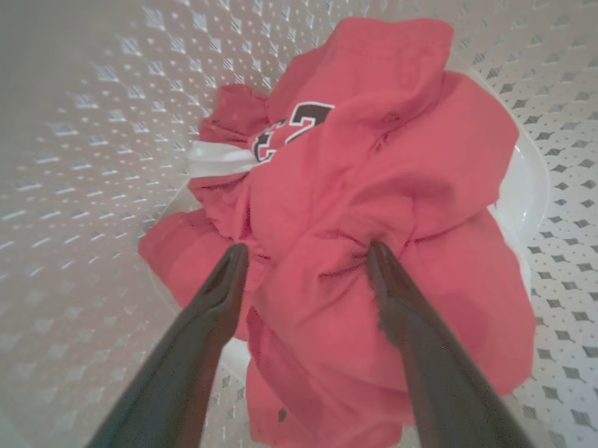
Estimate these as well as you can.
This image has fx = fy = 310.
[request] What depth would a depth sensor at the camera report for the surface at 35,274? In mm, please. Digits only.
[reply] 128
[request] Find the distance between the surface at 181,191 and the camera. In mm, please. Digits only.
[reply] 188
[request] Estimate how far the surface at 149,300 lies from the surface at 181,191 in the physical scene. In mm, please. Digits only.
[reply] 76
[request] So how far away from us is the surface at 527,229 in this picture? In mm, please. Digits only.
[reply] 188
